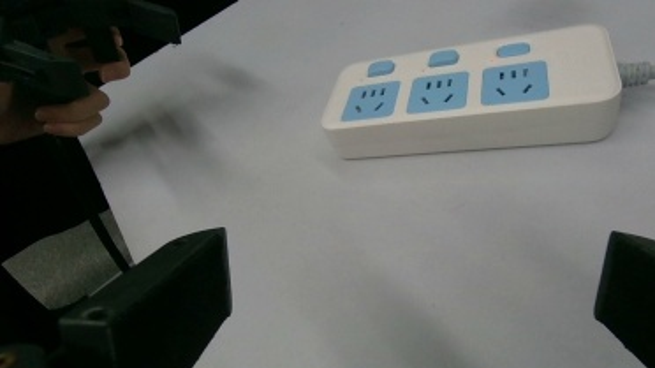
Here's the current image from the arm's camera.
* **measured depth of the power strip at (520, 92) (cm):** 20.3
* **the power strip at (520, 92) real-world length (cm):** 16.4
